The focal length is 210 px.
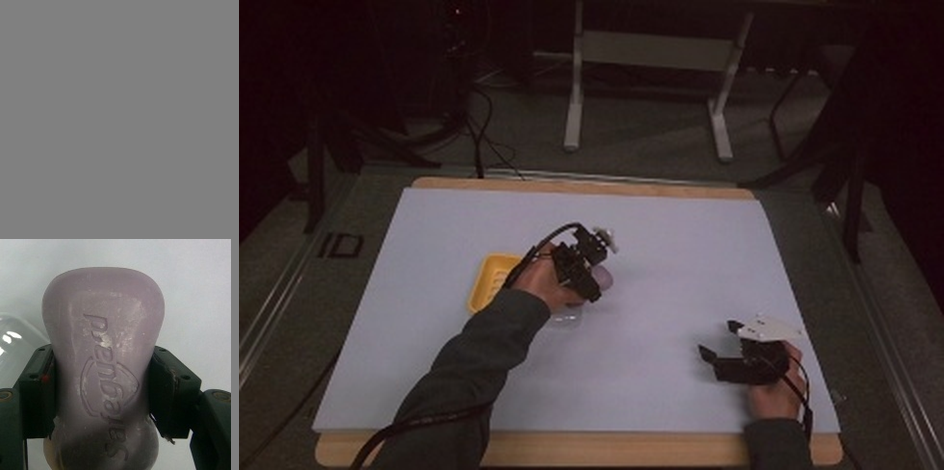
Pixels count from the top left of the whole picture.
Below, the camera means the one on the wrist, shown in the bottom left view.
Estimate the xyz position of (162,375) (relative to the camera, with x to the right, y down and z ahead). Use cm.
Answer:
(1.6, 0.7, 7.8)

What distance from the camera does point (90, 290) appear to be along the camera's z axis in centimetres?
7.0

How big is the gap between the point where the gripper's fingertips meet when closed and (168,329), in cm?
8.1

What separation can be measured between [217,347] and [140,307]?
12.5 centimetres

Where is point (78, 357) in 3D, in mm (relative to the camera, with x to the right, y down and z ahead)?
(-13, 1, 71)

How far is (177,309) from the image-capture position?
0.17m

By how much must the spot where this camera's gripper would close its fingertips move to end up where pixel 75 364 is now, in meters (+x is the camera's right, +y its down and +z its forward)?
(-0.004, -0.004, -0.043)

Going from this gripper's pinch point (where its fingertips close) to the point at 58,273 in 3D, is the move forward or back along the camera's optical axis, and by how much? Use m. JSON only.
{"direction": "forward", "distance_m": 0.048}

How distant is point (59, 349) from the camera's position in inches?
2.89

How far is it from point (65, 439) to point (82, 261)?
5.46 inches

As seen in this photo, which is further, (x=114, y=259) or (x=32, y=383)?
(x=114, y=259)

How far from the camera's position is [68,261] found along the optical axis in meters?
0.16

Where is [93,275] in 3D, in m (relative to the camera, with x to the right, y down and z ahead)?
(-0.008, -0.028, 0.073)

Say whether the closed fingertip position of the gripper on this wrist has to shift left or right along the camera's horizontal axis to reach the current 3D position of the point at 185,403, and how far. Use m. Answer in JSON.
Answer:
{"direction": "right", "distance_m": 0.032}

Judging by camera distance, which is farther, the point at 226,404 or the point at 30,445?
the point at 30,445

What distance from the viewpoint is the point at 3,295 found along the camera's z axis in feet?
0.51

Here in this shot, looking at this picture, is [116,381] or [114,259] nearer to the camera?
[116,381]

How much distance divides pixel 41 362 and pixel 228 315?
157 millimetres

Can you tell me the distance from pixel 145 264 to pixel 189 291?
0.04 metres

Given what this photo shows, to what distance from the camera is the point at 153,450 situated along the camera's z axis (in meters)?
0.08

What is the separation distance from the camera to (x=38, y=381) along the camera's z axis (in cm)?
6.3

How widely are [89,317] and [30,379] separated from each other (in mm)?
28

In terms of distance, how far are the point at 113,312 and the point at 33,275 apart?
120mm

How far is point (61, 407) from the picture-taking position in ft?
0.25

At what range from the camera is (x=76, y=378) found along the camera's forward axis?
7.1 cm
